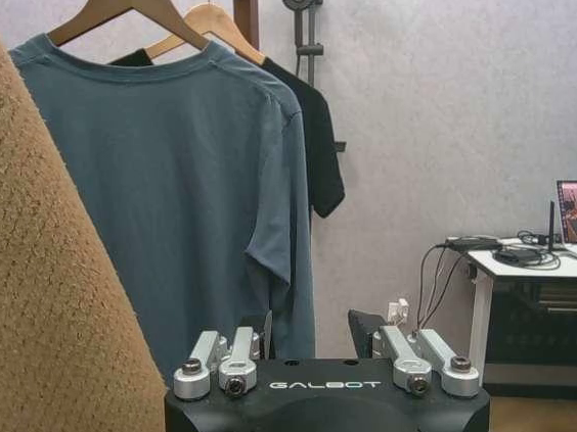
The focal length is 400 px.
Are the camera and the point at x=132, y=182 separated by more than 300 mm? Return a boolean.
true
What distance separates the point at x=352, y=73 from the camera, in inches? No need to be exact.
Maybe 65 in.
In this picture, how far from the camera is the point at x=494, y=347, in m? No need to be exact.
Maybe 1.57 m.
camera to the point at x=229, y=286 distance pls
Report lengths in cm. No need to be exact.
Looks like 60 cm.
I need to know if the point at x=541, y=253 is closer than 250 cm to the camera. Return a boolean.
true
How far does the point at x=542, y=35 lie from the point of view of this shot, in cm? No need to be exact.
Its depth is about 156 cm.
